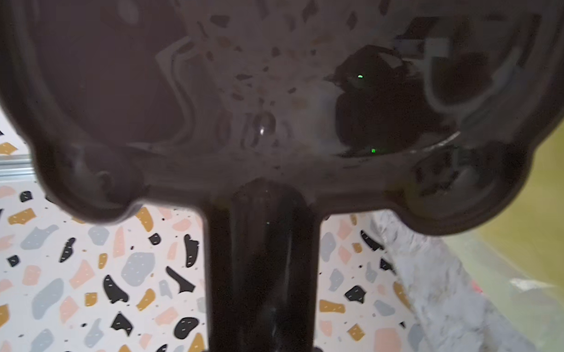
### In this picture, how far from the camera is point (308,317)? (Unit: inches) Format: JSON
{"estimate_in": 3.0}

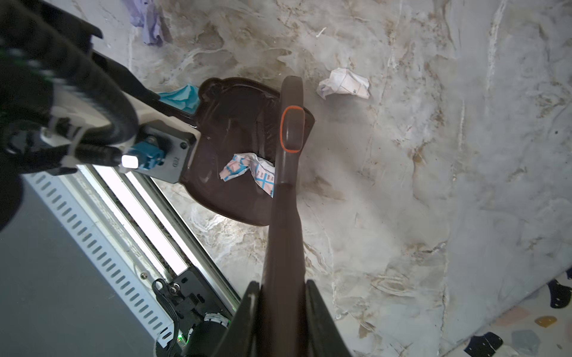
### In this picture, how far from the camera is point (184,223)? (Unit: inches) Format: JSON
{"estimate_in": 11.7}

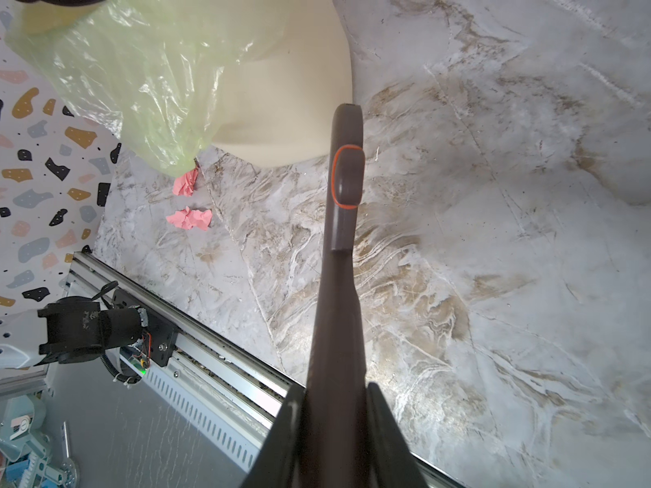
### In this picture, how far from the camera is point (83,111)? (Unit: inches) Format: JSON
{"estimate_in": 8.1}

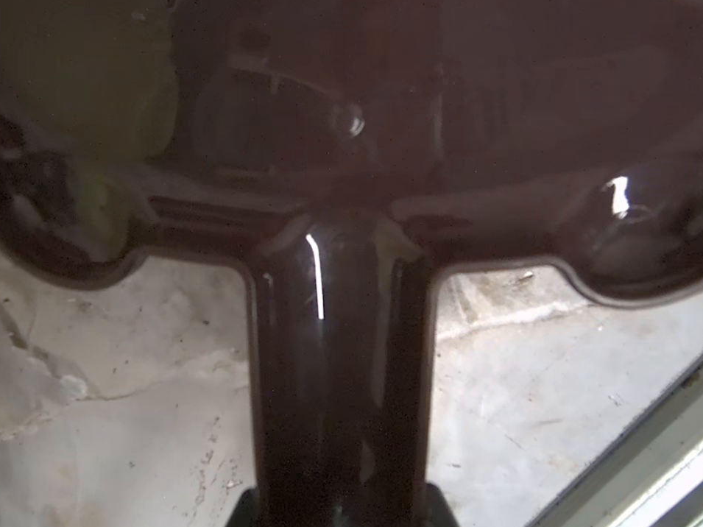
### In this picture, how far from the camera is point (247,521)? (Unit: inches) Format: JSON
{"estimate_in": 2.9}

